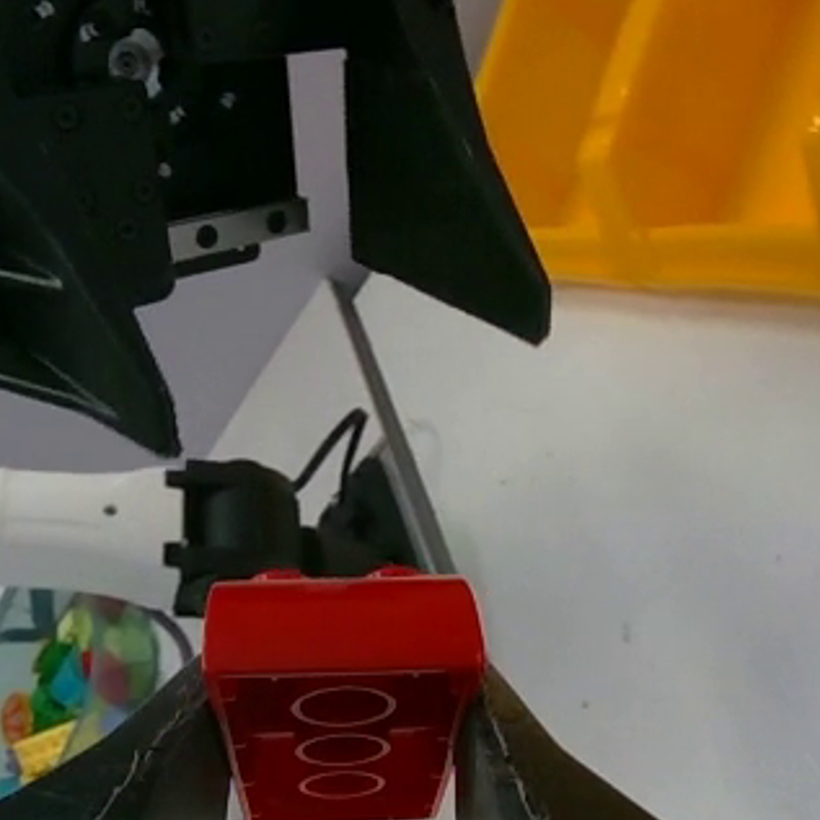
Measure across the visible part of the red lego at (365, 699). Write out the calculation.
Real size ~ 3.2 cm
Edges: (210, 699), (472, 699)
Apparent size = 472 - 210 = 262 px
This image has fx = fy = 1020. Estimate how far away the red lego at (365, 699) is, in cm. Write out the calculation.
Depth = focal length * real size / apparent size = 1020 * 3.2 / 262 = 12.5 cm
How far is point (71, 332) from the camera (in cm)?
18.4
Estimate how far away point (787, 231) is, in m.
0.387
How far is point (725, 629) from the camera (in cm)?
42.8
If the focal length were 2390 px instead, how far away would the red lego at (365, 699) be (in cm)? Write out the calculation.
Depth = focal length * real size / apparent size = 2390 * 3.2 / 262 = 29.2 cm
